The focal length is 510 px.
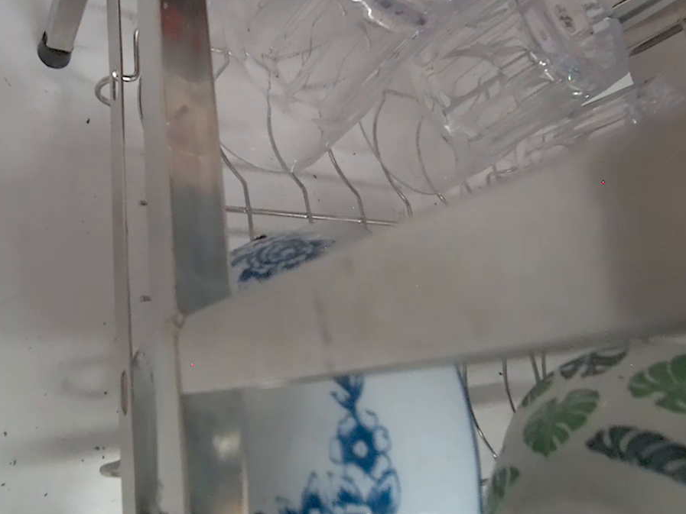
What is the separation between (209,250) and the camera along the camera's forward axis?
90mm

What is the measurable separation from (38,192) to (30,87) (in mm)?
51

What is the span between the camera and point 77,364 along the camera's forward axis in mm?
203

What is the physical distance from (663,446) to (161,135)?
147 millimetres

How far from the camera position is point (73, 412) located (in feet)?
0.649

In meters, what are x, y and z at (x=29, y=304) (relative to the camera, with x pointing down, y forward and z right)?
(0.019, 0.194, -0.132)

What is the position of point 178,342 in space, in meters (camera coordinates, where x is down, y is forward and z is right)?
(0.013, 0.082, -0.027)

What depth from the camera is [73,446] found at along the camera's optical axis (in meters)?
0.195

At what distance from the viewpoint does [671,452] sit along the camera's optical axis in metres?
0.160

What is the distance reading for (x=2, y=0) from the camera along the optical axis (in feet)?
0.708

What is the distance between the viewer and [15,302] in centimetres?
19.1

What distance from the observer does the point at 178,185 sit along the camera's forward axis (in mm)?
90

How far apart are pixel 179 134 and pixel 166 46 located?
0.018 meters

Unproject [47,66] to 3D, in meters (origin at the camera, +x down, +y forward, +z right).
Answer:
(-0.088, 0.223, -0.144)

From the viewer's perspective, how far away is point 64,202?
21.4 cm

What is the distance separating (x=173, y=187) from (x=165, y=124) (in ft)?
0.040
